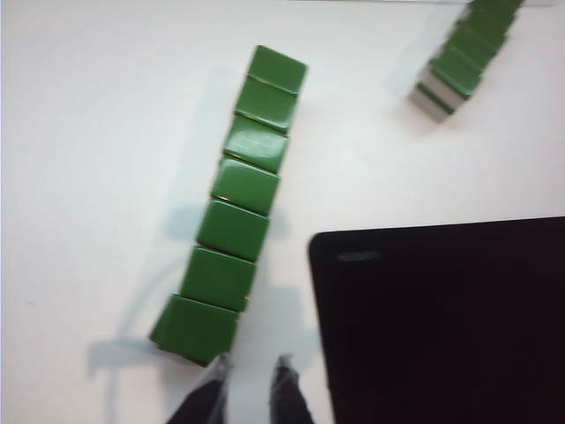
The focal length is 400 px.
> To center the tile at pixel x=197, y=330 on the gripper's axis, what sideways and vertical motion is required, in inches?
Left by 1.9 inches and down by 4.0 inches
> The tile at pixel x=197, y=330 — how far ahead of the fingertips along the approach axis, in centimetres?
Around 11.5 centimetres
